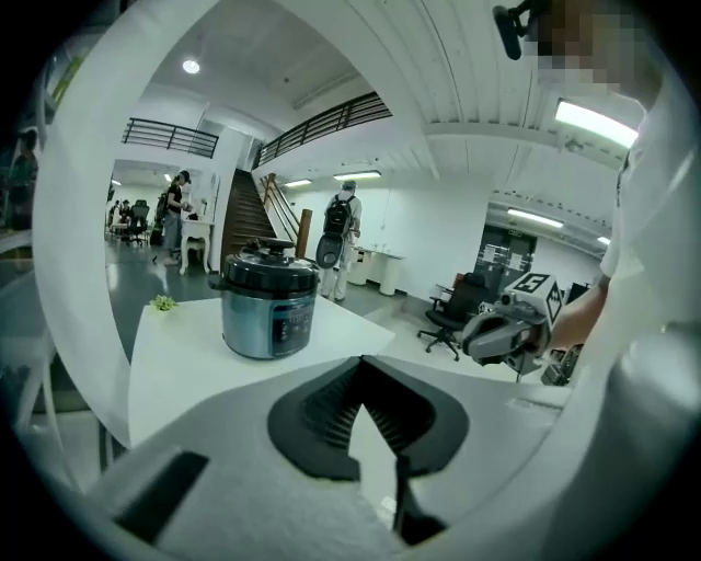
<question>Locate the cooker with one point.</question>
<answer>column 269, row 301</answer>
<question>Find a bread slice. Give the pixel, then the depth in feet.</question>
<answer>I can't tell, because I don't see any bread slice.</answer>
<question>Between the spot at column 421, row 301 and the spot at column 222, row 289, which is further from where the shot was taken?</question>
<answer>The spot at column 421, row 301 is the more distant one.</answer>
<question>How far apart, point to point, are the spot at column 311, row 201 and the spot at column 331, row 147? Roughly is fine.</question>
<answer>Around 7 feet.</answer>
